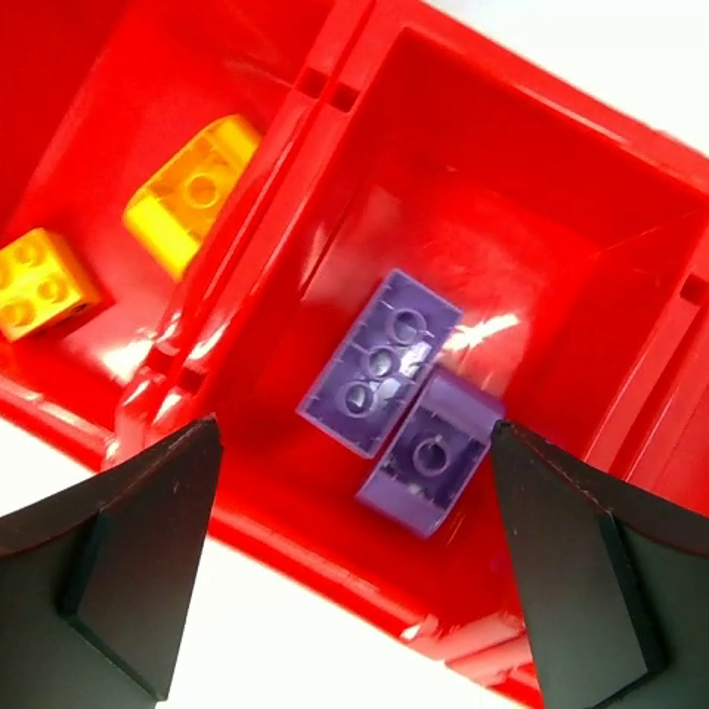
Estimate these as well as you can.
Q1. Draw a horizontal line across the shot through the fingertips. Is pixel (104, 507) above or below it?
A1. below

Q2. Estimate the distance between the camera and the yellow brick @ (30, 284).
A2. 21.4 cm

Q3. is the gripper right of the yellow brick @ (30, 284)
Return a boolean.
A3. true

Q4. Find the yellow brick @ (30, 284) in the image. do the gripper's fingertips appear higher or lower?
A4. lower

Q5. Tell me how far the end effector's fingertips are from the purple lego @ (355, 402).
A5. 6.4 cm

